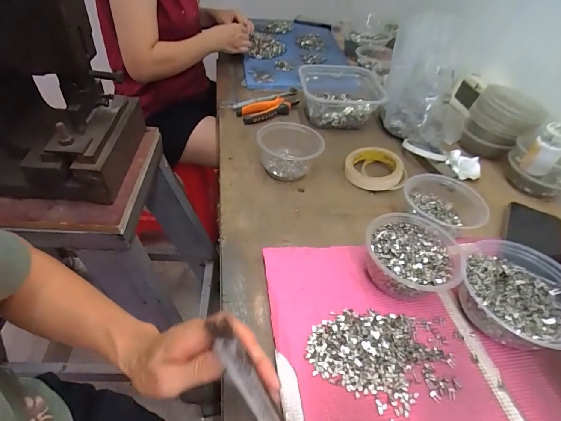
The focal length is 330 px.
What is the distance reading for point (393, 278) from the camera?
0.393 m

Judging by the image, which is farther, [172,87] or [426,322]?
[172,87]

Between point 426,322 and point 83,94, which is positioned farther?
point 83,94

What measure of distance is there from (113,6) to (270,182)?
556 mm

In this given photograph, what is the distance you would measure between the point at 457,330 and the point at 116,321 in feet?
1.273

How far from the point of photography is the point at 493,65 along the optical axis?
92.7 cm

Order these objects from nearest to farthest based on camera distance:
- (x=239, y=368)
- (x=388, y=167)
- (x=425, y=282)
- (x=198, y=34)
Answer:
(x=239, y=368), (x=425, y=282), (x=388, y=167), (x=198, y=34)

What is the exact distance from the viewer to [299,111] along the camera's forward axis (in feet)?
2.526

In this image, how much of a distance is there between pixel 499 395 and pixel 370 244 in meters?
0.200

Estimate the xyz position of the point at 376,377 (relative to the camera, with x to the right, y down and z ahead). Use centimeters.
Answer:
(10.0, 17.5, 35.2)

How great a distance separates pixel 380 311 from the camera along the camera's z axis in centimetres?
41.2

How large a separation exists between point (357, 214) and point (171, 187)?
0.474 metres

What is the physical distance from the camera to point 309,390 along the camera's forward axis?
1.115ft

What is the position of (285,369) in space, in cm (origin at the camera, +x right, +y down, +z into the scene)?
(0.5, 17.0, 35.3)

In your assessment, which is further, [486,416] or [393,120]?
[393,120]

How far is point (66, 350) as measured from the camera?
75.2 cm

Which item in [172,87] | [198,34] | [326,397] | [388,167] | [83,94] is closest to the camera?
[326,397]

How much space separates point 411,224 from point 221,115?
46.5 cm

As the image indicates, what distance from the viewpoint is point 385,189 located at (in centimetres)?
58.8

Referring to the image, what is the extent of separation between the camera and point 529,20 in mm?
854

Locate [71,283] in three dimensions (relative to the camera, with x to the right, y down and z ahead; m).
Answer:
(-0.234, 0.082, 0.355)

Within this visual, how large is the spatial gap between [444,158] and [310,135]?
258 mm

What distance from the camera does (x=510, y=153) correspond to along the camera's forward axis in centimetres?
63.5
